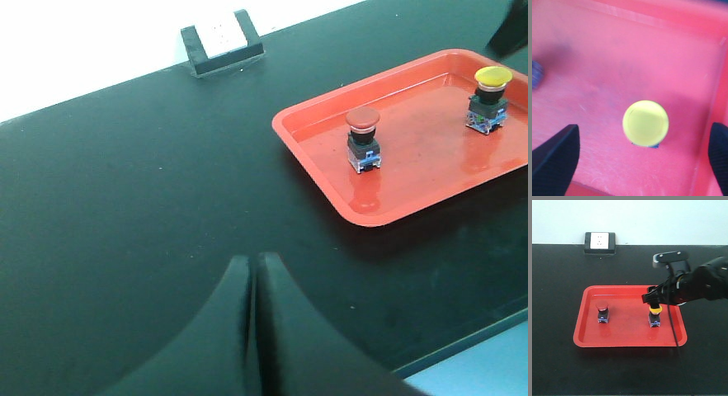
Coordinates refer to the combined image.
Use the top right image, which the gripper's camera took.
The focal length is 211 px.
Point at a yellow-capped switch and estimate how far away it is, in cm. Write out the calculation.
Location: (645, 122)
Edge pixels: (642, 146), (648, 100)
Size in the image = √((648 - 642)² + (146 - 100)²) = 46 px
Actual size ≈ 4.1 cm
Distance from the camera = focal length · actual size / size in the image = 211 · 4.1 / 46 = 18.8 cm
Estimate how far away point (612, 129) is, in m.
0.260
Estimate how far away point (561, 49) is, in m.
0.297
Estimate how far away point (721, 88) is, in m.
0.264
